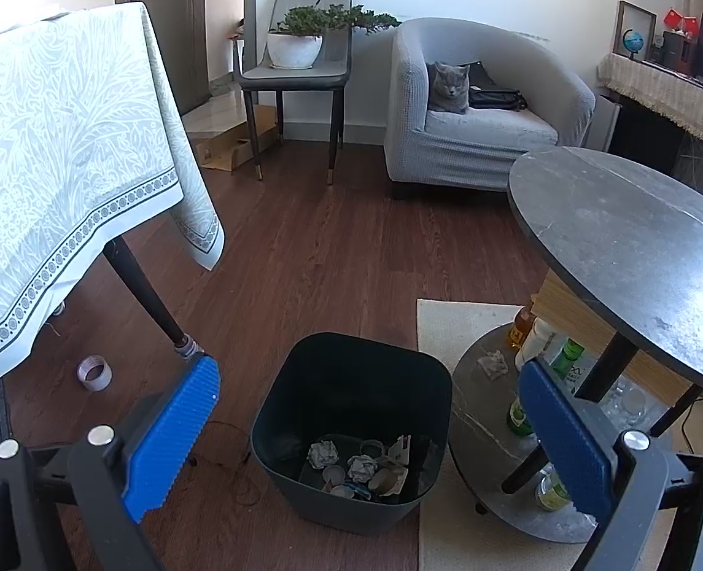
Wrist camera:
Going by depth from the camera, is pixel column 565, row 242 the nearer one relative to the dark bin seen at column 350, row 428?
Yes
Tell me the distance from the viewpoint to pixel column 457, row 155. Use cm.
Looks like 115.9 cm.
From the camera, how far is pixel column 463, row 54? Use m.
That's 1.344 m.
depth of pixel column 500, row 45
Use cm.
It's roughly 128.3 cm from the lens.
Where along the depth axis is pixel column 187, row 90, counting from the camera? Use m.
2.246 m.
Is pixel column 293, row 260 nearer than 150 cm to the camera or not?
Yes
